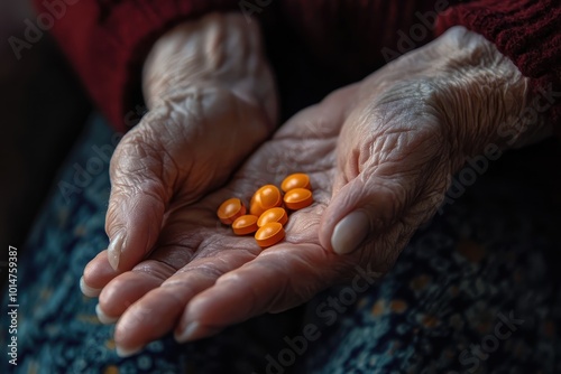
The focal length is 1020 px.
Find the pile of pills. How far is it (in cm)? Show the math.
Location: (267, 209)
Opposite edges: (232, 227), (311, 187)
Apparent size = √((311 − 232)² + (227 − 187)²) = 89 px
True size ≈ 3.7 cm
Depth = focal length × true size ÷ apparent size = 1020 × 3.7 ÷ 89 = 42.4 cm
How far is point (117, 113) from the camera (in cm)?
52.5
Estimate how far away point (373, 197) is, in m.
0.38
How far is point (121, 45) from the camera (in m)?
0.51
